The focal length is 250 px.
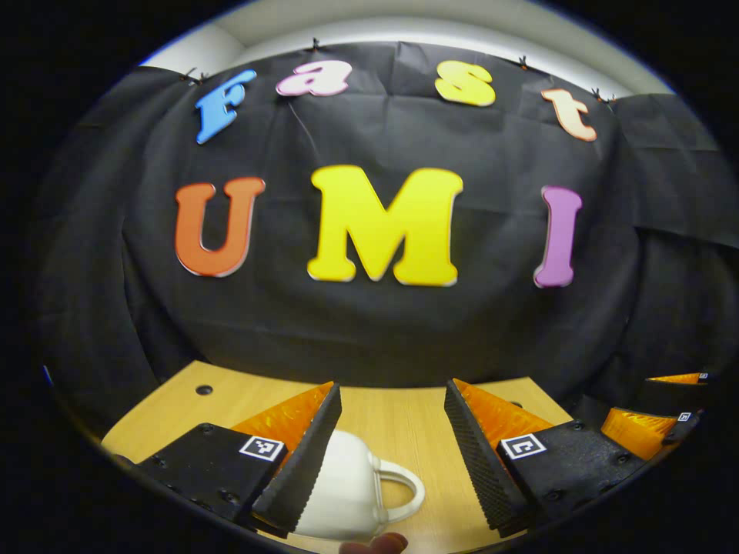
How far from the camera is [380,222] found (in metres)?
0.501

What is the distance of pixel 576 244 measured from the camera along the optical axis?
0.482 metres

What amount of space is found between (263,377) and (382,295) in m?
0.435

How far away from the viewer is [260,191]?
1.640 feet

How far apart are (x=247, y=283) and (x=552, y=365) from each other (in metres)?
0.902

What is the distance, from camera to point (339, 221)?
0.502m

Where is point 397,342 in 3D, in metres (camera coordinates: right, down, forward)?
(0.063, 0.175, 0.548)

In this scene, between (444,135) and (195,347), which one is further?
(195,347)

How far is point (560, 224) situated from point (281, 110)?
812mm

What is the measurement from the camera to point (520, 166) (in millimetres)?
463

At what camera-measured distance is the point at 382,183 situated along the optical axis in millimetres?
487

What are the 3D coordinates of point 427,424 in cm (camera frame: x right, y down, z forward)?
(12.0, 37.8, 44.6)

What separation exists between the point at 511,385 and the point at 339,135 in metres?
0.879

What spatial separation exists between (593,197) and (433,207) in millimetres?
522

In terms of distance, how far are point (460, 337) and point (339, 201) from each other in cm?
45.1

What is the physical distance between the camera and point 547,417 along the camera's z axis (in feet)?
1.263

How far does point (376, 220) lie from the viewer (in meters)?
0.500

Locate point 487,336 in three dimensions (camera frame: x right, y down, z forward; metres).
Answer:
(0.293, 0.172, 0.544)

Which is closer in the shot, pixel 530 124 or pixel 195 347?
pixel 530 124

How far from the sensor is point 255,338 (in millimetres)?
561
